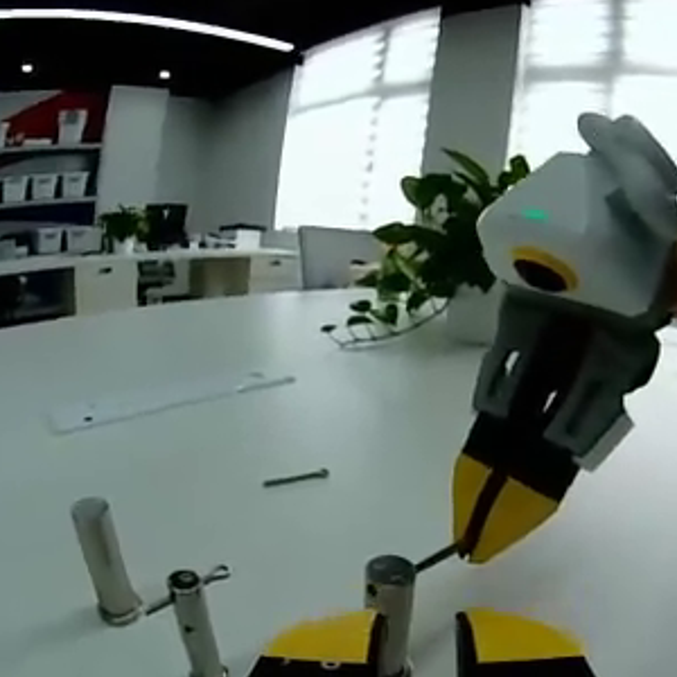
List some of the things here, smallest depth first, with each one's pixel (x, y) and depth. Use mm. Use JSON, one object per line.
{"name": "metal cylinder", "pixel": [118, 603], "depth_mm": 190}
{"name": "green potted plant", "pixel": [429, 260], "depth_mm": 811}
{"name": "green potted plant", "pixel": [122, 226], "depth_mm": 2778}
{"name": "white storage box", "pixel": [71, 122], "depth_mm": 3418}
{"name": "white storage box", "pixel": [73, 183], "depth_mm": 3737}

